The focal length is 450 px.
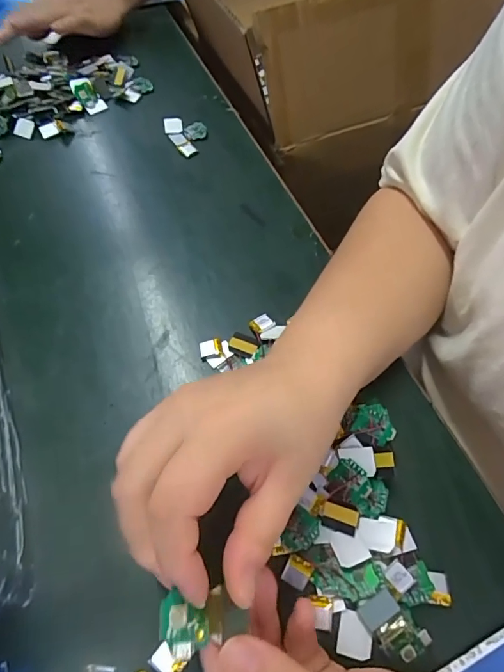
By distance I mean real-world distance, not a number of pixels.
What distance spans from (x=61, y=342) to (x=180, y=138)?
0.847ft

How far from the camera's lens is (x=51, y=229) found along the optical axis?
0.409 m

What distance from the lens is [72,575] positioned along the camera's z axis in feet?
0.880

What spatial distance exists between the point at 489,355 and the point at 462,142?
0.129 metres

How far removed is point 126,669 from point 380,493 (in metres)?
0.171

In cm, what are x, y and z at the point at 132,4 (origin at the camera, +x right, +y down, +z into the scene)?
(-15.7, -43.5, 59.8)

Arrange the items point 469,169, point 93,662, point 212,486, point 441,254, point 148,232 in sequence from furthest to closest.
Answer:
point 148,232 > point 441,254 > point 469,169 > point 93,662 > point 212,486

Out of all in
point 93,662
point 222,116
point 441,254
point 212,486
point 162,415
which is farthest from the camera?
point 222,116

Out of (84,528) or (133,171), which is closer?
(84,528)

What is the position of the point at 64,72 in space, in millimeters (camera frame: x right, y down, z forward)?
(-217, -305, 528)

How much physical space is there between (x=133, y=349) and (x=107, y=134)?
27.2 centimetres

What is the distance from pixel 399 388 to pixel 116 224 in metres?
0.279

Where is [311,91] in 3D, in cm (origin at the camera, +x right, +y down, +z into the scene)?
(6.5, -27.0, 50.1)

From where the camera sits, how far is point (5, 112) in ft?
1.609

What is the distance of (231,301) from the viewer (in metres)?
0.365

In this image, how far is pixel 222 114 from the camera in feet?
1.648

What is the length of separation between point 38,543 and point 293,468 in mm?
178

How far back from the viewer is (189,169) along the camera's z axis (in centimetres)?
45.4

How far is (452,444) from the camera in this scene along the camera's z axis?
31.2 cm

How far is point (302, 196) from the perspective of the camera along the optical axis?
21.91 inches

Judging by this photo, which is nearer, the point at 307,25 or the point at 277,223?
the point at 277,223

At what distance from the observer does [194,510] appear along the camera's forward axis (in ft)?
0.568

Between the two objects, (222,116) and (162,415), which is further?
(222,116)
